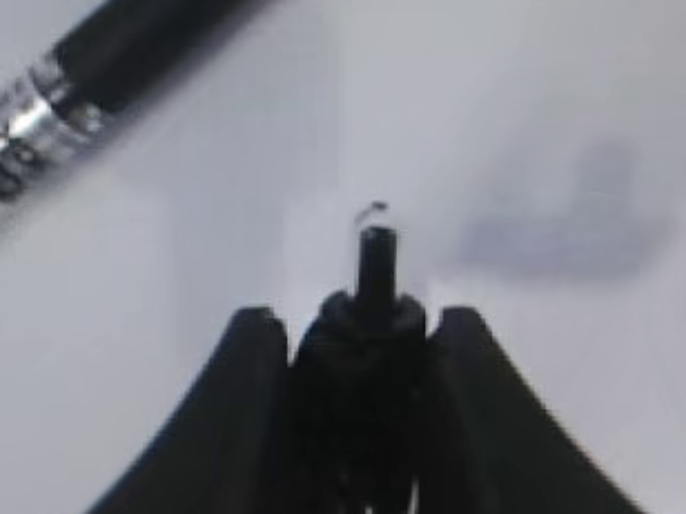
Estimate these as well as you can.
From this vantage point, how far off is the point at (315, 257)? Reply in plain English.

The camera is separated from the point at (315, 257) by 15.0 cm.

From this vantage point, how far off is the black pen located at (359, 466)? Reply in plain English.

The camera is separated from the black pen located at (359, 466) by 11.4 cm.

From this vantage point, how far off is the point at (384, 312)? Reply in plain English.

The camera is separated from the point at (384, 312) by 11.3 cm.

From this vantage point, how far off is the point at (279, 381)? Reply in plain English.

The camera is separated from the point at (279, 381) by 10.1 cm.

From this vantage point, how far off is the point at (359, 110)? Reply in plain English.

The camera is separated from the point at (359, 110) by 14.2 cm.

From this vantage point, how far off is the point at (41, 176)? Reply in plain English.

The camera is separated from the point at (41, 176) by 14.0 cm.

